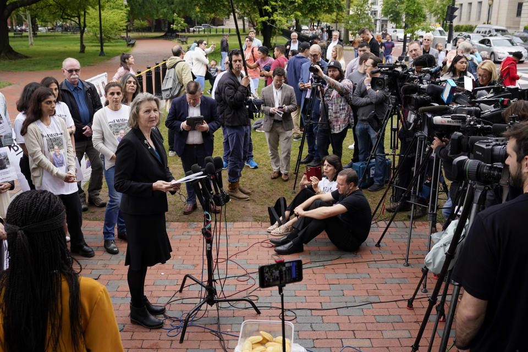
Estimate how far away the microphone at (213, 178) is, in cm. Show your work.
Edges: (208, 162), (219, 191)
Actual size across the view ≈ 26.9 cm
Size in the image = √((219 − 208)² + (191 − 162)²) = 31 px
Focal length ≈ 480 px
Distance = focal length × actual size ÷ size in the image = 480 × 26.9 ÷ 31 = 416.5 cm
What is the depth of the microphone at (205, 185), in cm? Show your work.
Edges: (206, 163), (203, 203)
Actual size across the view ≈ 35.3 cm
Size in the image = √((206 − 203)² + (203 − 163)²) = 40 px
Distance = focal length × actual size ÷ size in the image = 480 × 35.3 ÷ 40 = 423.6 cm
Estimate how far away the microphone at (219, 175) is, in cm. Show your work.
Edges: (217, 156), (221, 188)
Actual size across the view ≈ 29.7 cm
Size in the image = √((221 − 217)² + (188 − 156)²) = 32 px
Distance = focal length × actual size ÷ size in the image = 480 × 29.7 ÷ 32 = 445.5 cm
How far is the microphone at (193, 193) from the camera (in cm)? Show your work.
Edges: (197, 170), (185, 211)
Actual size across the view ≈ 38.3 cm
Size in the image = √((197 − 185)² + (211 − 170)²) = 43 px
Distance = focal length × actual size ÷ size in the image = 480 × 38.3 ÷ 43 = 427.5 cm
